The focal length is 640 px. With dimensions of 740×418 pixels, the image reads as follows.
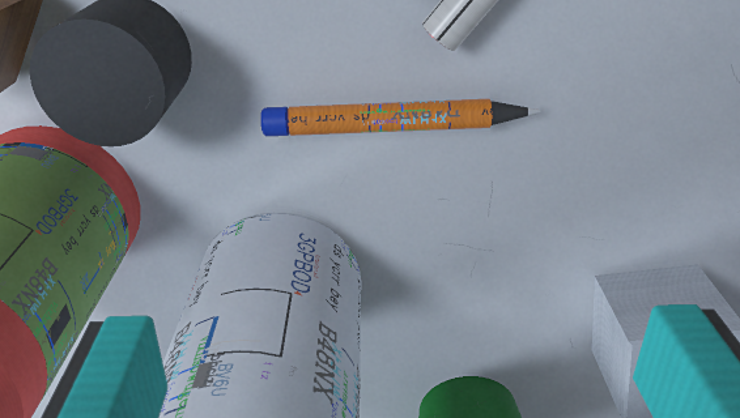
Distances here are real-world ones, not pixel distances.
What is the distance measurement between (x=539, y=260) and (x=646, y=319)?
0.045m

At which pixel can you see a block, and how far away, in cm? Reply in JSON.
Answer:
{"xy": [629, 319], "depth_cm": 24.3}

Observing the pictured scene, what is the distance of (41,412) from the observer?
12.20 inches

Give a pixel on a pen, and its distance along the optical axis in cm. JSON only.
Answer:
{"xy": [388, 116], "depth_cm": 22.2}

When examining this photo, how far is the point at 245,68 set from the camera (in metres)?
0.223

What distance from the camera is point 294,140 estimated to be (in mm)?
237

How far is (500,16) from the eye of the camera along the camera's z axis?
21.4 centimetres

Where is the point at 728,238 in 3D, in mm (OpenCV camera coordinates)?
(144, 12, 260)

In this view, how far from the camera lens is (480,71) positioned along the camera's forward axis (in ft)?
0.734

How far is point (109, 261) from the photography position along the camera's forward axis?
0.725ft

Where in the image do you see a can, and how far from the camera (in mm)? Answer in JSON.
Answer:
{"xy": [263, 375], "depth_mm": 175}

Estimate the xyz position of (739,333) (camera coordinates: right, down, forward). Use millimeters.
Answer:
(131, 44, 231)

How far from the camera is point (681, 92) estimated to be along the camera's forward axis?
0.228 m

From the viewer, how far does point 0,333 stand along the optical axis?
16.2cm

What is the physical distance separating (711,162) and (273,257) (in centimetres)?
16.7
